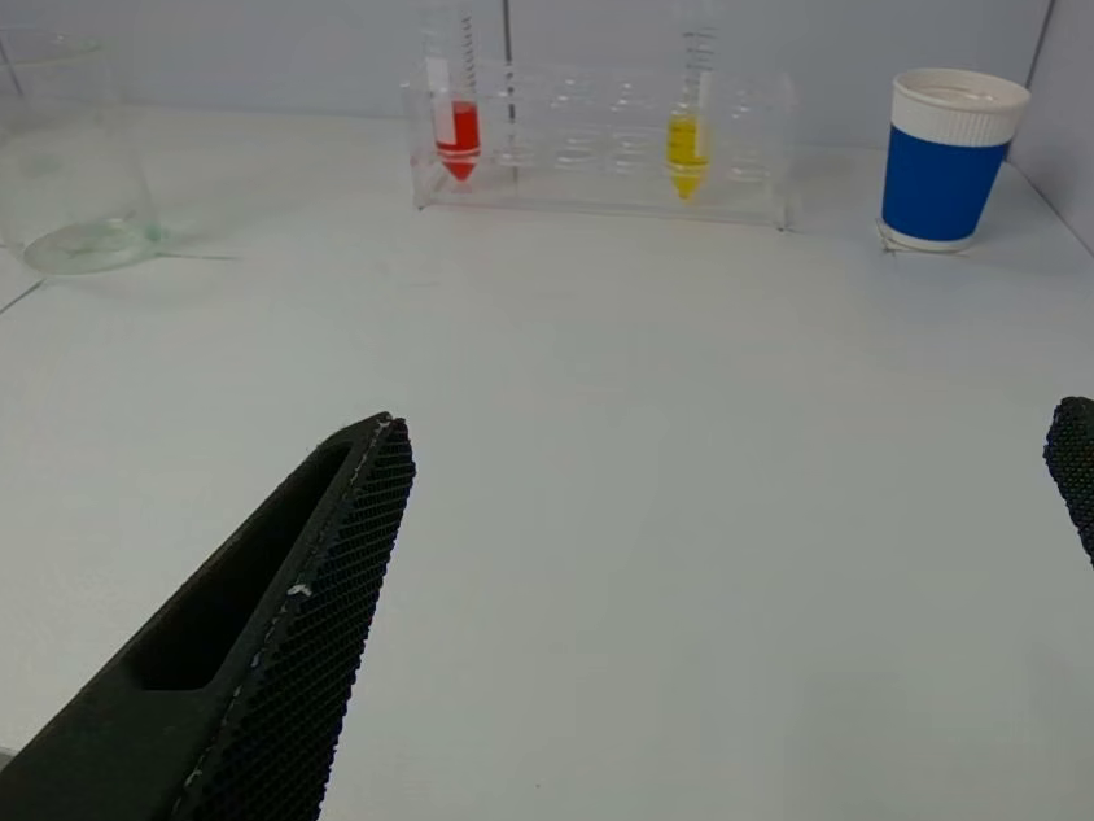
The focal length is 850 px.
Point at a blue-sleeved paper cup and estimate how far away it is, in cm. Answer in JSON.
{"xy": [954, 114], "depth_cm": 45.8}
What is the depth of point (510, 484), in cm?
32.3
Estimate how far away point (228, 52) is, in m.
0.647
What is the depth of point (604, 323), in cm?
42.3
